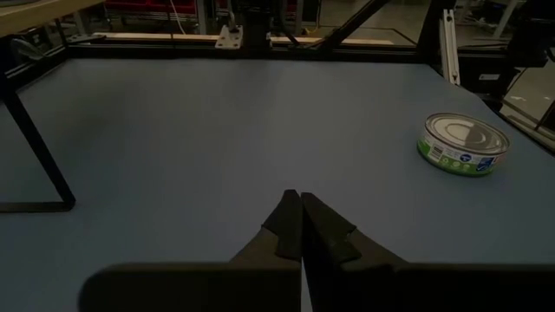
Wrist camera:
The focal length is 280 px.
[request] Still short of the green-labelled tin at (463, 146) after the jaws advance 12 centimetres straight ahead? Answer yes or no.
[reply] Yes
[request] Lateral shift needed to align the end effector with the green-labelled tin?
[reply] 18.1 centimetres to the right
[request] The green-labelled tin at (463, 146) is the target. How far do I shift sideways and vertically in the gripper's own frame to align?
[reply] 18.1 centimetres to the right, then 3.1 centimetres down
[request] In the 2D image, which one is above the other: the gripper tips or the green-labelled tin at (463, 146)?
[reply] The green-labelled tin at (463, 146)
